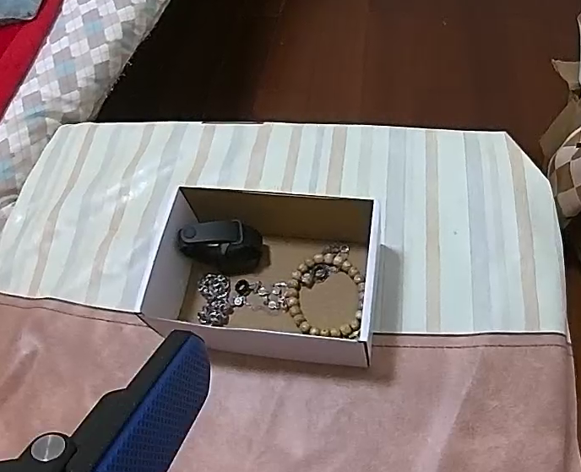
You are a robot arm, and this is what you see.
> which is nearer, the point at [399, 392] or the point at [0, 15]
the point at [399, 392]
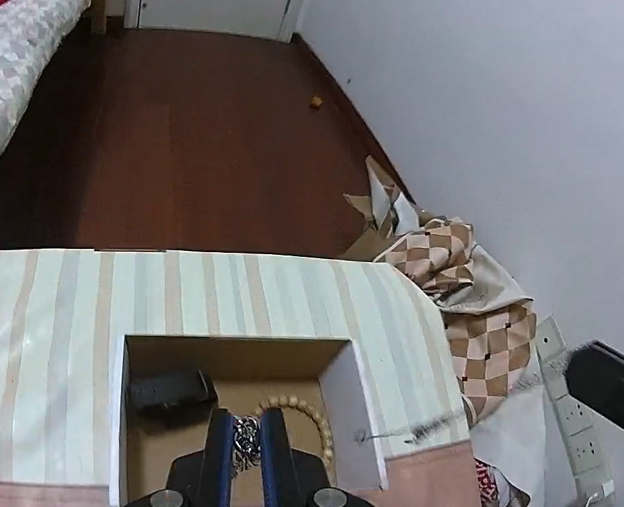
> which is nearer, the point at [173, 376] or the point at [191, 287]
the point at [173, 376]
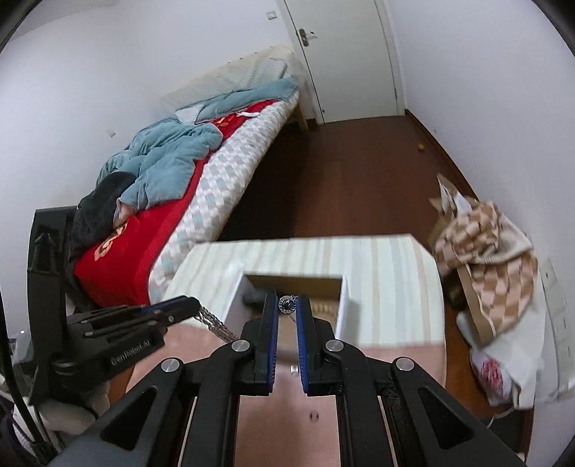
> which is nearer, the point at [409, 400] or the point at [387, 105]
the point at [409, 400]
